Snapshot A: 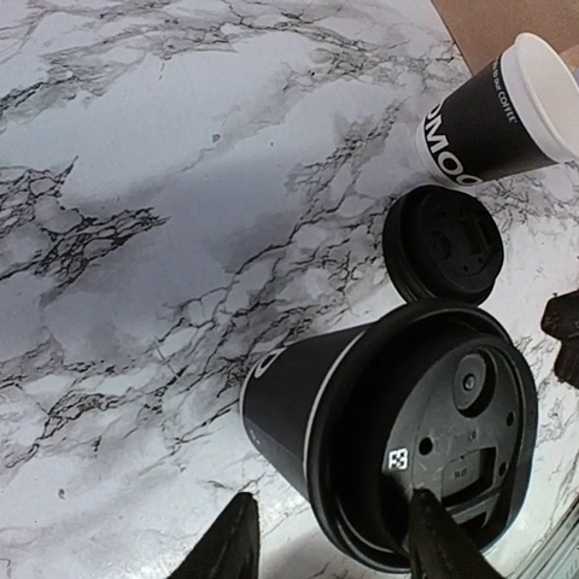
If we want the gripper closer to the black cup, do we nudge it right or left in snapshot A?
Right.
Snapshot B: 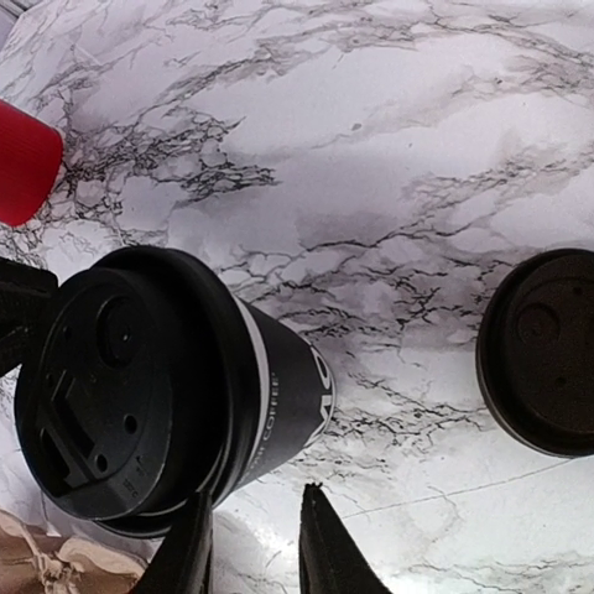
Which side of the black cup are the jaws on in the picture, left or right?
Right.
